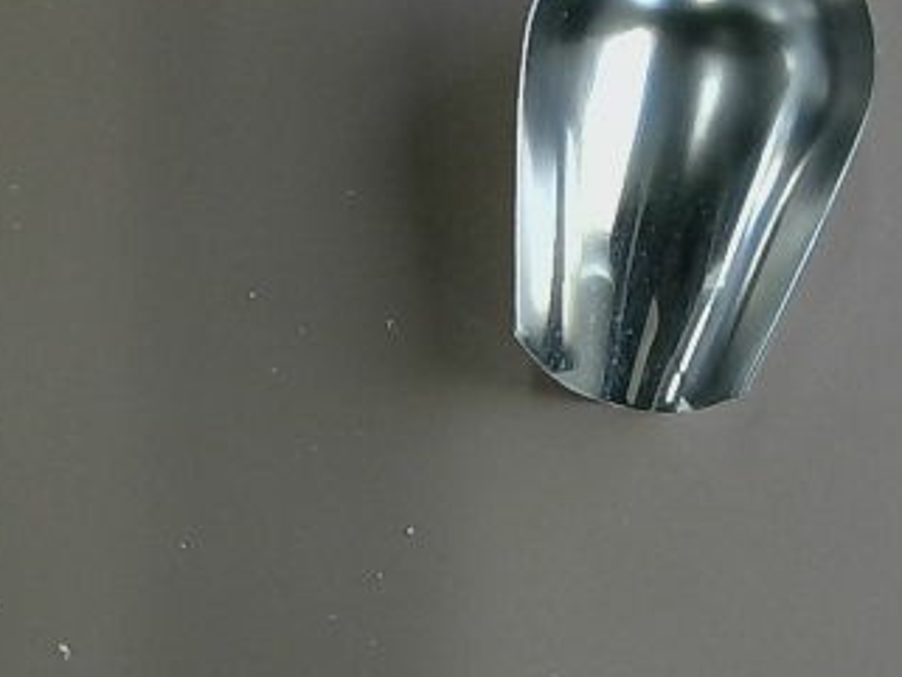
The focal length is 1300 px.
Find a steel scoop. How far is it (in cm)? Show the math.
Pixel: (695, 80)
Edges: (525, 43), (871, 59)
Span in the image = √((871 - 525)² + (59 - 43)²) = 346 px
True span ≈ 9.4 cm
Distance from the camera = focal length × true span / span in the image = 1300 × 9.4 / 346 = 35.3 cm
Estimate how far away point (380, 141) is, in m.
0.398
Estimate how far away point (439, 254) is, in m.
0.395
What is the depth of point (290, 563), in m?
0.394
